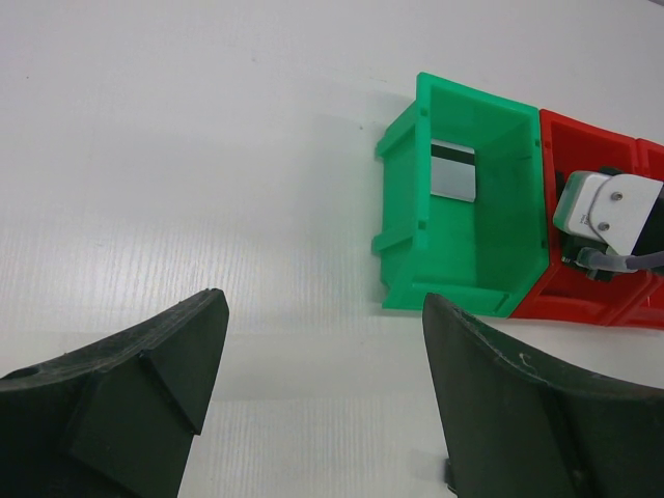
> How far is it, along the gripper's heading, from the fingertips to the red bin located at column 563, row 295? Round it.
roughly 5 inches
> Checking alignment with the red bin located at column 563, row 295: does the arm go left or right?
right
